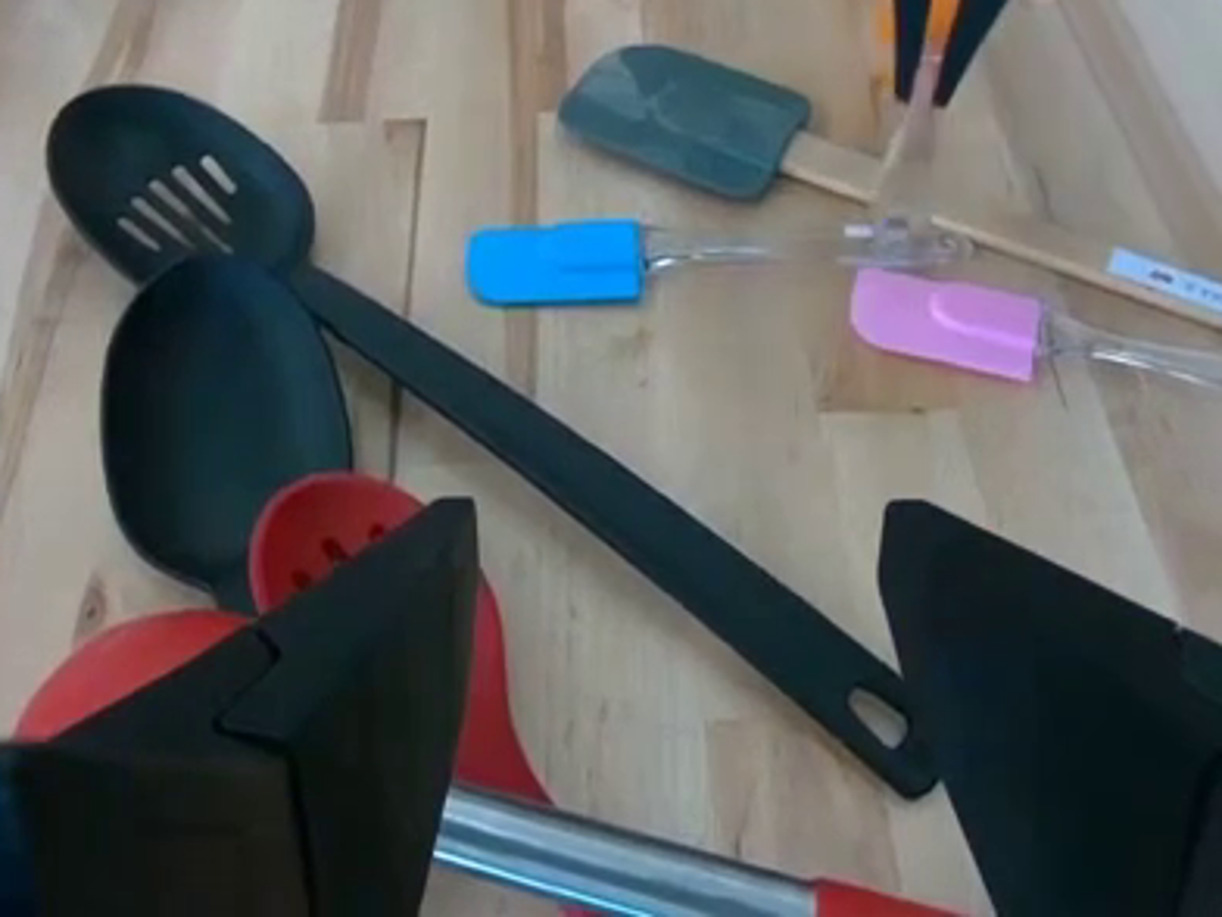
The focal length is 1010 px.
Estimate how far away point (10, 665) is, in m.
0.28
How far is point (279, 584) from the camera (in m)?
0.27
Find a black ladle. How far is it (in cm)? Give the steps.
Location: (191, 416)
Endpoints: (131, 545), (298, 300)
Size in the image = sqrt((298 - 131)^2 + (545 - 300)^2) = 297 px
Actual size ≈ 8.5 cm
Depth = focal length * actual size / size in the image = 1010 * 8.5 / 297 = 28.9 cm
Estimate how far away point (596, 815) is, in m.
0.25
